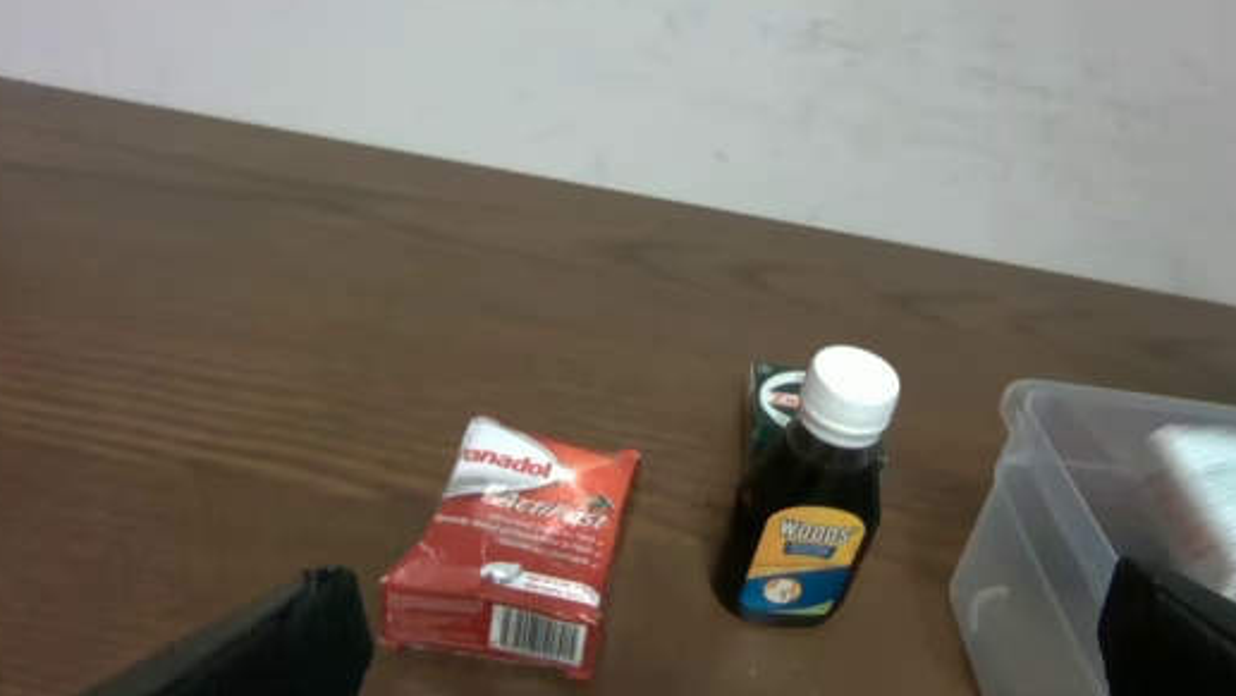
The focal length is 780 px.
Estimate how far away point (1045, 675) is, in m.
0.248
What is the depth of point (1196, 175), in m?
0.587
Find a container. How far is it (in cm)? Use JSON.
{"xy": [1062, 520], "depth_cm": 24.5}
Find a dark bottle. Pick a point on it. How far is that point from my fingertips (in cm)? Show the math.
Where the fingertips would meet: at (707, 602), depth: about 9.5 cm
Dark bottle: at (809, 493), depth: about 25.8 cm
Ahead = object depth - fingertip depth = 25.8 - 9.5 = 16.3 cm
Right of the fingertips: about 3.2 cm
Down from the fingertips: about 2.2 cm
Distance = sqrt(ahead^2 + right^2 + down^2) = sqrt(16.3^2 + 3.2^2 + 2.2^2) = 16.8 cm
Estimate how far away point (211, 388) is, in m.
0.342
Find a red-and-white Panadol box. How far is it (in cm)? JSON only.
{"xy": [496, 587], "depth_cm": 24.6}
